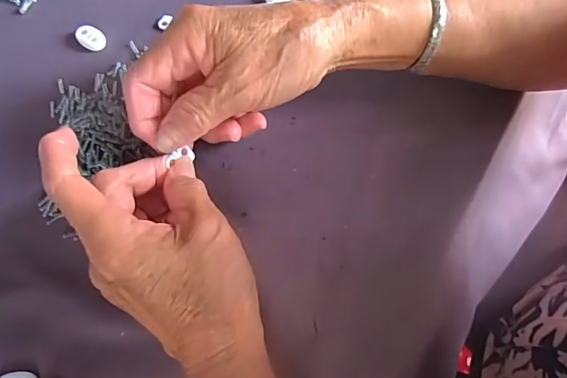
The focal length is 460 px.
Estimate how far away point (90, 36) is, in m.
0.324
